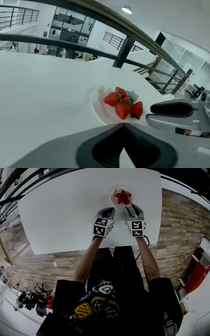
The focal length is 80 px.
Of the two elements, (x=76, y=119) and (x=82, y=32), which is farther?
(x=82, y=32)

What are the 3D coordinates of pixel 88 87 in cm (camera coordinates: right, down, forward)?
(-4.6, 1.1, 23.5)

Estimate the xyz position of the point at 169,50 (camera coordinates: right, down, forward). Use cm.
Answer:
(386.3, -213.4, 393.2)

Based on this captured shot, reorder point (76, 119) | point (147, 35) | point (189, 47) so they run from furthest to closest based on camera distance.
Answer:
1. point (189, 47)
2. point (147, 35)
3. point (76, 119)

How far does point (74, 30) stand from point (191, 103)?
279.37 inches

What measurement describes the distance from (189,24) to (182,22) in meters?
0.28

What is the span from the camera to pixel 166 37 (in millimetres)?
3711

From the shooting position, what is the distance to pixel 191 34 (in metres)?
1.73

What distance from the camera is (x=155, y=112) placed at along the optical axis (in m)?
0.18

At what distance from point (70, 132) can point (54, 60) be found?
0.822ft

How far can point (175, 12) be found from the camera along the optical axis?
78.40 inches

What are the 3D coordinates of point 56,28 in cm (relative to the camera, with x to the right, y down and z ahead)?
(-348.6, -372.2, 493.6)

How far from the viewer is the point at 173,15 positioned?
211.2 cm

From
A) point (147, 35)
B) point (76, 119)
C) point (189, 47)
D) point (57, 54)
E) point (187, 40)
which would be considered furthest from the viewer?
point (57, 54)

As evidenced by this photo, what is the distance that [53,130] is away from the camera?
0.12 metres

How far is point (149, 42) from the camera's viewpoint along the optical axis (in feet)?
1.74

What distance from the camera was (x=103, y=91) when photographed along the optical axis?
0.773 feet

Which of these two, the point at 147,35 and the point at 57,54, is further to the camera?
the point at 57,54

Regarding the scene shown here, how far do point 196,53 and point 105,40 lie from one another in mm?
6309

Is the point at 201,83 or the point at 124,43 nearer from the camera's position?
the point at 124,43

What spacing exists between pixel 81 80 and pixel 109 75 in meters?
0.13

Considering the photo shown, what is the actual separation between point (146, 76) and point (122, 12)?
4.42 meters

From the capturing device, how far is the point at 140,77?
1.543ft
